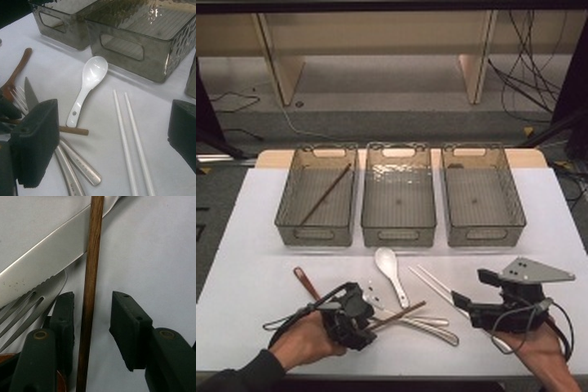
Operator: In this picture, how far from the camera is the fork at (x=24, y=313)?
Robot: about 10.8 centimetres
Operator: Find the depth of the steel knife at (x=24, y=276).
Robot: about 9.3 centimetres
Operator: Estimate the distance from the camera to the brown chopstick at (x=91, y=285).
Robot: about 8.6 centimetres
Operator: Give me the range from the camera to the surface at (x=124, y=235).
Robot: about 12.1 centimetres
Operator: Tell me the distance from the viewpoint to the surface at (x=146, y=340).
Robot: about 7.5 centimetres
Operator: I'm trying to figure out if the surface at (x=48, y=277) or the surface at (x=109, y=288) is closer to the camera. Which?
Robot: the surface at (x=48, y=277)
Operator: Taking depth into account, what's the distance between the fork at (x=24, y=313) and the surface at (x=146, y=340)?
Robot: about 7.4 centimetres
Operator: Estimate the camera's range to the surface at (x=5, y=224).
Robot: about 11.0 centimetres
